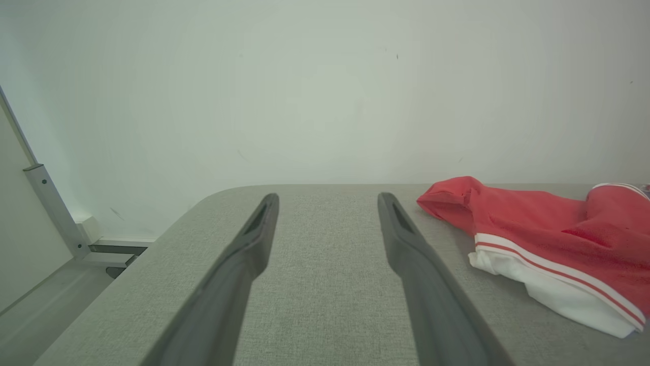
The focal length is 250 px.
The photo places point x=202, y=75 at a depth of 60.8 centimetres.
The photo places point x=385, y=72 at a depth of 57.5 centimetres.
The photo places point x=225, y=215 at a depth of 42.6 centimetres.
The photo places point x=549, y=181 at a depth of 64.8 centimetres.
The photo places point x=487, y=14 at a depth of 51.2 centimetres.
